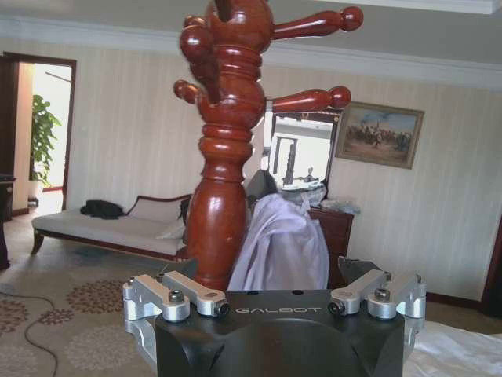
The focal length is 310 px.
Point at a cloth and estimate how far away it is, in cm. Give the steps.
Position in the image: (103, 210)
Edges: (85, 205), (123, 214)
Span in the image = sqrt((123 - 85)^2 + (214 - 205)^2) = 39 px
Real span ≈ 43.3 cm
Distance = focal length * real span / span in the image = 310 * 43.3 / 39 = 344.2 cm
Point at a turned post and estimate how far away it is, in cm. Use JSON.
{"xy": [223, 42], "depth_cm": 35.2}
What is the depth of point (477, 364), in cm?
121.1
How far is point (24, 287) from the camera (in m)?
2.478
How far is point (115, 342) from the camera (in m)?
1.988
